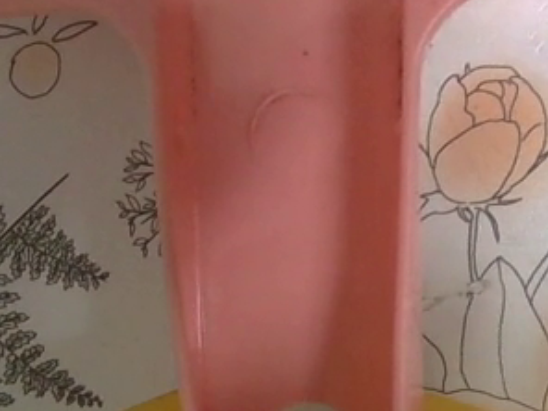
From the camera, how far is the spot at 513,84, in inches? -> It's roughly 3.8 in from the lens.
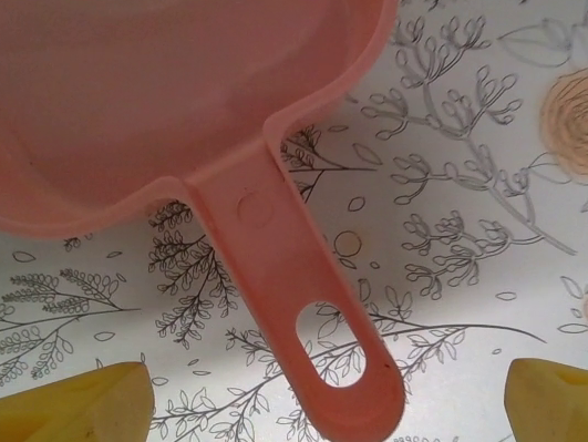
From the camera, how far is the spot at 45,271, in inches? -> It's roughly 5.8 in from the lens.
